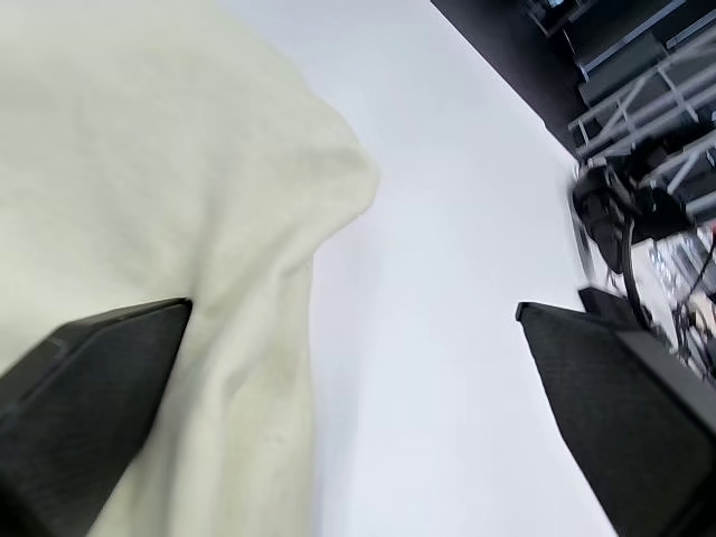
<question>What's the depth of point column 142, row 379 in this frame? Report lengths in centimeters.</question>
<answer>Approximately 8 cm.</answer>
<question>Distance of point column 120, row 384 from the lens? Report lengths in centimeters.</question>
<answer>Maybe 7 cm.</answer>
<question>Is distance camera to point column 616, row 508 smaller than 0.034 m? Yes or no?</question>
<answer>no</answer>
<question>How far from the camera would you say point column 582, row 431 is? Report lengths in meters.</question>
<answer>The depth is 0.07 m.</answer>
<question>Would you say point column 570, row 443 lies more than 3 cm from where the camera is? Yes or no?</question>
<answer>yes</answer>
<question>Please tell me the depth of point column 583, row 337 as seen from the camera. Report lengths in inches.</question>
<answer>I'd say 3 in.</answer>
